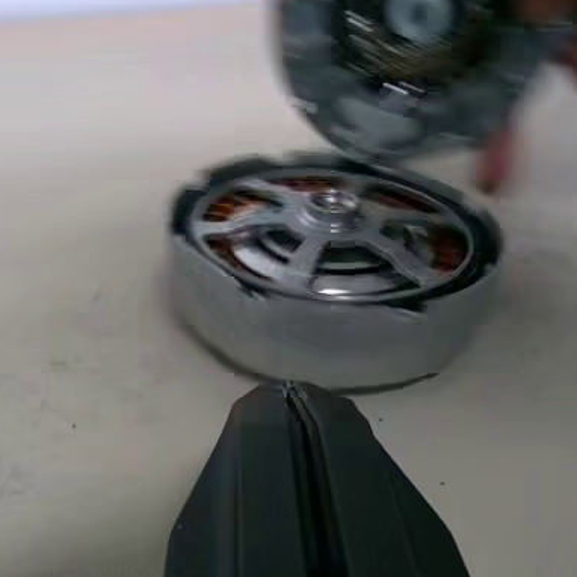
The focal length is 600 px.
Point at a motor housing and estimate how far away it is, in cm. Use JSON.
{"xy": [333, 311], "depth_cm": 14.4}
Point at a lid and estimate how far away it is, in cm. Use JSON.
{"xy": [401, 62], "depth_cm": 15.1}
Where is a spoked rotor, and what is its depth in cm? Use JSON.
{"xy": [333, 237], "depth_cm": 16.1}
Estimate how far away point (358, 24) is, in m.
0.147
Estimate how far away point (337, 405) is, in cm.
8.4
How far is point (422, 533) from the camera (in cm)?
6.5
